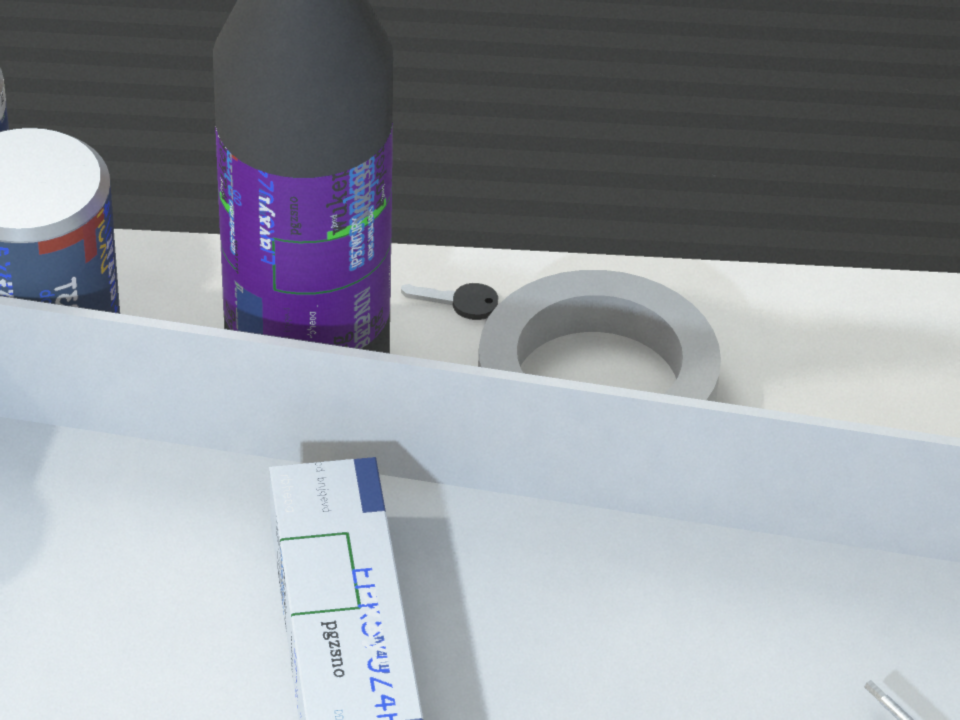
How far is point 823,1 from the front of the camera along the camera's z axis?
3.003 m

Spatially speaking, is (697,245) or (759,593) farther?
(697,245)

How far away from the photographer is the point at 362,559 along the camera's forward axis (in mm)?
1280

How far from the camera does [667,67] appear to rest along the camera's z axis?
292.4cm

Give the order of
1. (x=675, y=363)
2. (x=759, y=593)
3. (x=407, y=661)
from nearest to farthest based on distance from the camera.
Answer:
(x=407, y=661) < (x=759, y=593) < (x=675, y=363)

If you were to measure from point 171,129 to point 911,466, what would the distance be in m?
1.627

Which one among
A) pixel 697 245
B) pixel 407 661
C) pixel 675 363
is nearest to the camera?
pixel 407 661

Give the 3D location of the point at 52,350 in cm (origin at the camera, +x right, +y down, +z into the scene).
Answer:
(-18.9, -0.4, 134.9)

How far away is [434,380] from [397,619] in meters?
0.117

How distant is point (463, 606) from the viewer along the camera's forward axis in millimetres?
1315

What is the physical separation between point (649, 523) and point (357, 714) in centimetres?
19.2

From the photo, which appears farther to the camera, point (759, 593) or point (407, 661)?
point (759, 593)

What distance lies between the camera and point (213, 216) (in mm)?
2757

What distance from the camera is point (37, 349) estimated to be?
4.431 ft

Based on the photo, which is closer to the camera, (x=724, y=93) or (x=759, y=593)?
(x=759, y=593)

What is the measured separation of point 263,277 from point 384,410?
0.079 meters

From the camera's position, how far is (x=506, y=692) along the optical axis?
1.282 m

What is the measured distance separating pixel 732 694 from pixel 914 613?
94 millimetres

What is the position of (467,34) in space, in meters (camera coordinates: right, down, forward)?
(-0.012, -0.314, 2.951)

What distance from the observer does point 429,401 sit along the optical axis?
52.33 inches

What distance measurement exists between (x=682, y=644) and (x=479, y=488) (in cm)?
12.3

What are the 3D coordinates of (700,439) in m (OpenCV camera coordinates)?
(0.095, 0.034, 1.316)

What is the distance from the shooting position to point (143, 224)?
274.7 cm
